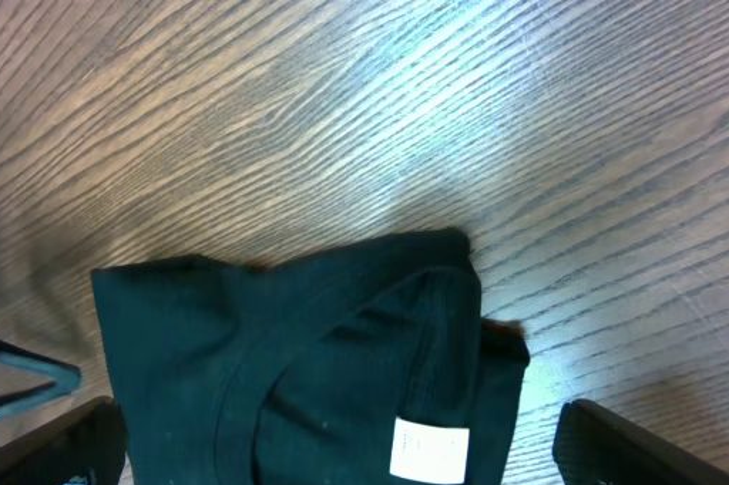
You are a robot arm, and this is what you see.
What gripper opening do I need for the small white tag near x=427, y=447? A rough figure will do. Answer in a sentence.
A gripper closing on the small white tag near x=427, y=447 needs an opening of about 3 cm.
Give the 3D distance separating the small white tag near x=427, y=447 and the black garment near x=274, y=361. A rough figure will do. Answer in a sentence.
The small white tag near x=427, y=447 and the black garment near x=274, y=361 are 9 cm apart.
